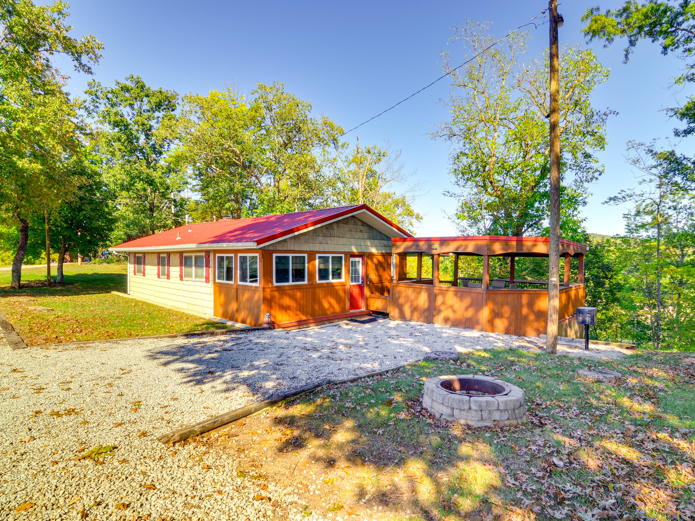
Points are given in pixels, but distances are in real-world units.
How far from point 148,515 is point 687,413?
6444 millimetres

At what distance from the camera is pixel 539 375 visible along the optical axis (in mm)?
5923

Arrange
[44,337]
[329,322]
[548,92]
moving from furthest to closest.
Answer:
[548,92], [329,322], [44,337]

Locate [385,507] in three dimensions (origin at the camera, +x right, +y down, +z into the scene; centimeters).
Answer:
(33, 213, 286)

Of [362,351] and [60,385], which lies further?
[362,351]

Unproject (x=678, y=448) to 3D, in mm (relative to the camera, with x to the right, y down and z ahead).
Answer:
(3685, 2091, 3513)

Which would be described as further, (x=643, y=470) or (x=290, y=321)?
(x=290, y=321)

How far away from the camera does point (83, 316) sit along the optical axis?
469 inches

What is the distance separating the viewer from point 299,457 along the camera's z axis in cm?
363

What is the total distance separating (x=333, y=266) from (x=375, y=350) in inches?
189

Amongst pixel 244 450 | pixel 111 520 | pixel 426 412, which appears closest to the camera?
pixel 111 520

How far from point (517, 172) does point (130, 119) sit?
1257 inches

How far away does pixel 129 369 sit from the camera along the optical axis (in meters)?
6.68

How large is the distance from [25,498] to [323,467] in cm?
255

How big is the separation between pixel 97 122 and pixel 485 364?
35.3m

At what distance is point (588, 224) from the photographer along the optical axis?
63.2 ft

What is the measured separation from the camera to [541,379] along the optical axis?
5721mm

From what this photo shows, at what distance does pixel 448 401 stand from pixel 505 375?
225cm

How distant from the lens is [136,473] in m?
3.37

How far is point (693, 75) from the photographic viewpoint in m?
13.8

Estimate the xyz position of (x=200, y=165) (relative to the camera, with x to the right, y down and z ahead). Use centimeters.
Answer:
(-1238, -811, 2906)

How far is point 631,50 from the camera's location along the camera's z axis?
602 inches
